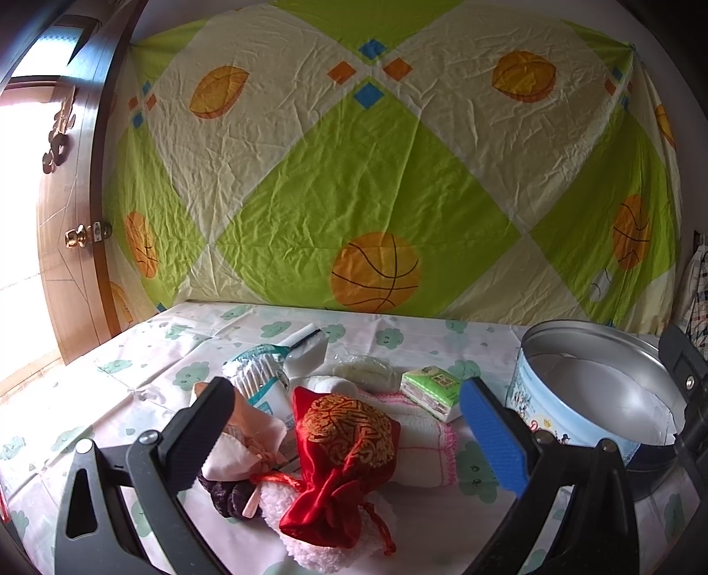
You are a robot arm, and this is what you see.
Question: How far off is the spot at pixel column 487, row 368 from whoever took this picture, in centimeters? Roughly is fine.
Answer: 31

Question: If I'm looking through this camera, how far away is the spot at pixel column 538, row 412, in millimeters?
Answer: 167

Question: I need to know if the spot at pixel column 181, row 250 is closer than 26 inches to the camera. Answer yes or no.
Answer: Yes.

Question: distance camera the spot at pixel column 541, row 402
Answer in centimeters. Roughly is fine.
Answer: 16

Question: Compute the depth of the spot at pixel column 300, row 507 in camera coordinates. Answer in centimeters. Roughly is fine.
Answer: 10

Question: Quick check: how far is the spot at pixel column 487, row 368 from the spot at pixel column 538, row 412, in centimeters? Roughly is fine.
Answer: 15

